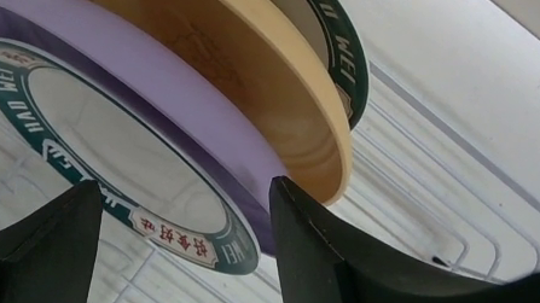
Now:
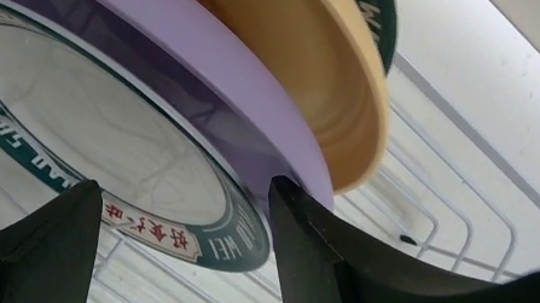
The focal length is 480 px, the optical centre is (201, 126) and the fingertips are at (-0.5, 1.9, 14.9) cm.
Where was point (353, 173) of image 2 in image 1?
[329, 192]
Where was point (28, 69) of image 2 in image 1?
[74, 104]
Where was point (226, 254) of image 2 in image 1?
[234, 258]
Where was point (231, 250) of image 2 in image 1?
[237, 254]
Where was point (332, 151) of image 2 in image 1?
[312, 172]
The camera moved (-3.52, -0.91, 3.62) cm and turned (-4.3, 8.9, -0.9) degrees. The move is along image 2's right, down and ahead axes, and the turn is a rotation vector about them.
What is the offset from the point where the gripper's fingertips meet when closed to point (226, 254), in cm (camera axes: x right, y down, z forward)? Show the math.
Same point in image 1: (234, 258)
Lens distortion: small
With the camera's turn undone = (234, 258) rotated by (4.3, -8.9, 0.9) degrees = (158, 220)
Parallax in x = 158 − 226 = -68 px
Pixels from centre = 158 − 201 = -43 px
Depth = (focal length × move right − pixels from centre × move ahead) ÷ parallax = (480 × (-3.52) − (-43) × 3.62) ÷ (-68) = (-1689.6 − (-155.66)) ÷ (-68) = -1533.94 ÷ (-68) = 22.6 cm
Right of the camera = (x − centre x) × depth ÷ focal length = (226 − 201) × 22.6 ÷ 480 = 1.2 cm
Down from the camera = (y − centre y) × depth ÷ focal length = (254 − 126) × 22.6 ÷ 480 = 6.0 cm
Offset = (right, down, depth) − fingertips = (1.2, 6.0, 22.6) − (-0.5, 1.9, 14.9) = (1.7, 4.1, 7.7) cm
Is that point where the fingertips would close? no
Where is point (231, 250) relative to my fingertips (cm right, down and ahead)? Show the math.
Same point in image 1: (237, 254)
Lens distortion: small
With the camera's turn undone = (237, 254) rotated by (4.3, -8.9, 0.9) degrees = (161, 216)
Parallax in x = 161 − 231 = -70 px
Pixels from centre = 161 − 201 = -40 px
Depth = (focal length × move right − pixels from centre × move ahead) ÷ parallax = (480 × (-3.52) − (-40) × 3.62) ÷ (-70) = (-1689.6 − (-144.8)) ÷ (-70) = -1544.8 ÷ (-70) = 22.1 cm
Right of the camera = (x − centre x) × depth ÷ focal length = (231 − 201) × 22.1 ÷ 480 = 1.4 cm
Down from the camera = (y − centre y) × depth ÷ focal length = (250 − 126) × 22.1 ÷ 480 = 5.7 cm
Offset = (right, down, depth) − fingertips = (1.4, 5.7, 22.1) − (-0.5, 1.9, 14.9) = (1.9, 3.8, 7.2) cm
Is that point where the fingertips would close? no
